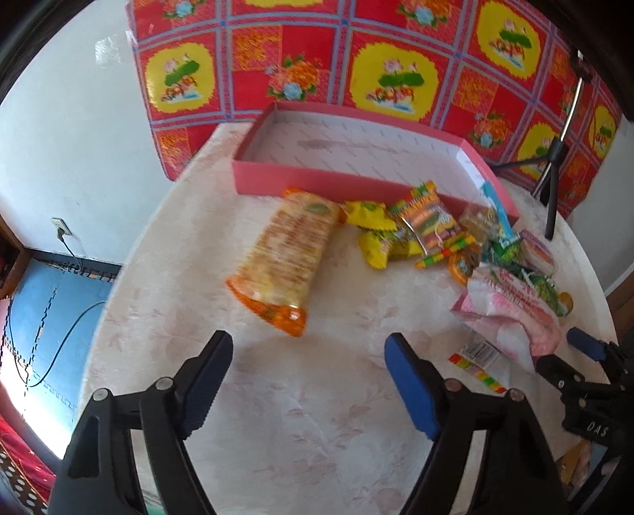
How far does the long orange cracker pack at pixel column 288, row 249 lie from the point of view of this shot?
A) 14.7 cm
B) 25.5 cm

A

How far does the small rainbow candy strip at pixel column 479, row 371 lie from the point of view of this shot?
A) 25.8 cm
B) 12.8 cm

B

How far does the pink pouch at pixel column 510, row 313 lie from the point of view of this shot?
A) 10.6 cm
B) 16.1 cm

A

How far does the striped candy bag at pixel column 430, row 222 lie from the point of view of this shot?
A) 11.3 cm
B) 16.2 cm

B

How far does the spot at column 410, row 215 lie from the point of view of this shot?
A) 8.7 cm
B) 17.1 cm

B

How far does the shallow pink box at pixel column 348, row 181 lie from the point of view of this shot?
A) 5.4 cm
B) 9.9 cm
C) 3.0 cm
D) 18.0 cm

D

